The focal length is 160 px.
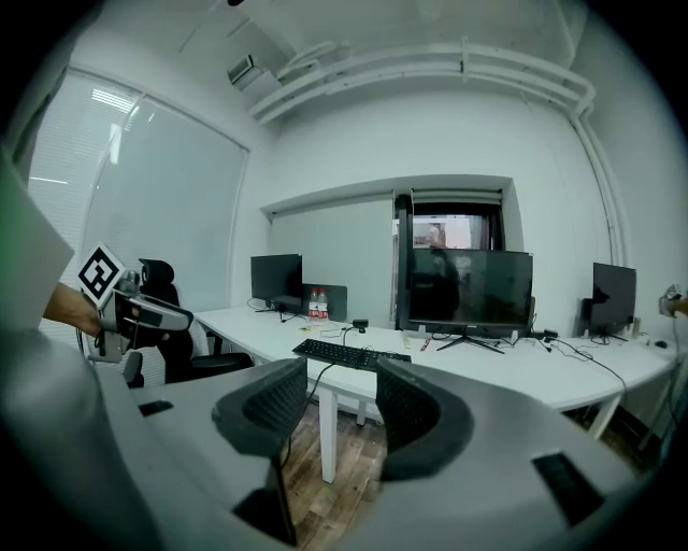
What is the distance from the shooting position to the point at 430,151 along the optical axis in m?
0.869

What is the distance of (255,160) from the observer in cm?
137.7

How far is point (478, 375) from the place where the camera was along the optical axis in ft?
1.313

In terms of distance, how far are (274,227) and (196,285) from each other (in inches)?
36.83

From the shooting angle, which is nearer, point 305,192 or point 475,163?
point 475,163

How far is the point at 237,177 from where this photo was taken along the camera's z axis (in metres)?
1.257

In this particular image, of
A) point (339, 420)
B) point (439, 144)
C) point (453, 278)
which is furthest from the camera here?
point (339, 420)

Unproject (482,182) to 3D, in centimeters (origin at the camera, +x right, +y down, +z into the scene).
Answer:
(93.2, -64.9, 80.2)

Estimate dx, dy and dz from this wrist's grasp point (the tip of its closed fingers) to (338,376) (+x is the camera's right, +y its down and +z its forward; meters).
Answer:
(-0.011, 0.249, 0.352)

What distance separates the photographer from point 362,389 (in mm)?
400

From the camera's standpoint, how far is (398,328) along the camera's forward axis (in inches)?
44.90

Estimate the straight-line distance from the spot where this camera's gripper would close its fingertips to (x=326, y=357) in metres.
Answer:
0.488

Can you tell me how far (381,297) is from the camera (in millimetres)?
1156

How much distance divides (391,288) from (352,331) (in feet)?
1.475

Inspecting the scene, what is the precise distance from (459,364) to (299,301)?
36.77 inches

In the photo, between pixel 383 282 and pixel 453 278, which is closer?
pixel 453 278

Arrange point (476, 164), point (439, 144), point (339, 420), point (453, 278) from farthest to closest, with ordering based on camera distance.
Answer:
point (339, 420), point (439, 144), point (476, 164), point (453, 278)

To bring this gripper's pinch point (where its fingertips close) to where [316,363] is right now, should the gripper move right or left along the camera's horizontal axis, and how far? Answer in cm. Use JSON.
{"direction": "left", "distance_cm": 8.8}

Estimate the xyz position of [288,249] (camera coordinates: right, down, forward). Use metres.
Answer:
(-0.535, -0.284, 1.510)

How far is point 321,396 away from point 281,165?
76.19 inches

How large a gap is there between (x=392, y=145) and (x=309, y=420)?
219.4 cm

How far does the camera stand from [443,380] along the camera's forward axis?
66 millimetres

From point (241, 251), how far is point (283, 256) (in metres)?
0.627

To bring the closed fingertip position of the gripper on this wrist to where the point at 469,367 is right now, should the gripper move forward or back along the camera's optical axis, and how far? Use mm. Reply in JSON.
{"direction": "forward", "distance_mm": 347}

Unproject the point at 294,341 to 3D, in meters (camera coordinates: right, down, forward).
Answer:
(-0.233, 0.294, 0.711)

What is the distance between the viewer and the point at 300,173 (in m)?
1.310

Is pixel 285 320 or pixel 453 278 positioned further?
pixel 285 320
